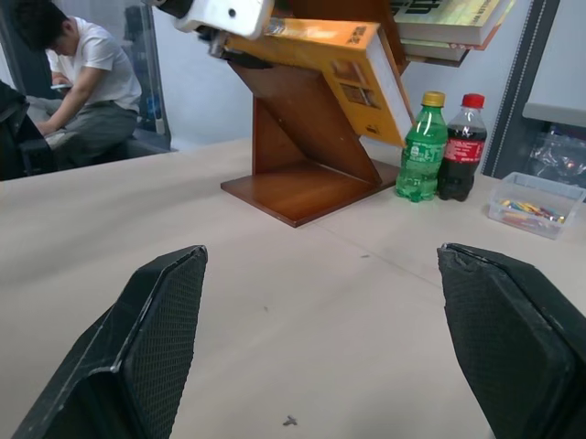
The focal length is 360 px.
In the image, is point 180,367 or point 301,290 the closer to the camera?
point 180,367

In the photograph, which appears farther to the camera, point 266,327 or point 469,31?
point 469,31

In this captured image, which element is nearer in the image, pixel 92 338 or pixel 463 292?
pixel 92 338

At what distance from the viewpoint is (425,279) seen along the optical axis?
15.11 inches

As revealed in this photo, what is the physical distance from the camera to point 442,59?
46.6cm

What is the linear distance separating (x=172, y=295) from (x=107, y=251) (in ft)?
1.214

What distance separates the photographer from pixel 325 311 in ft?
1.099

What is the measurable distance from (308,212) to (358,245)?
90mm

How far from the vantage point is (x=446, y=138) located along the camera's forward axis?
20.87 inches

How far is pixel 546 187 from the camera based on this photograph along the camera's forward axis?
0.533 m

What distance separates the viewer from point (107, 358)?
0.060 metres

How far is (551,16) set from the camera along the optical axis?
0.700 meters

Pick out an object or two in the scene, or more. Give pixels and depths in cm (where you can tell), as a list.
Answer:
- table (265, 265)
- book (320, 64): 37.6 cm

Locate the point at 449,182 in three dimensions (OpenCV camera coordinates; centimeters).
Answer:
(25.1, -5.7, 55.2)

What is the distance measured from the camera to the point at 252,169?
2.033ft

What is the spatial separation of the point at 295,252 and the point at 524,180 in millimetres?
392

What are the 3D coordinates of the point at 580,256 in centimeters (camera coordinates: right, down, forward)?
(36.6, 4.6, 44.1)

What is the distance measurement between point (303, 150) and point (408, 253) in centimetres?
30.3
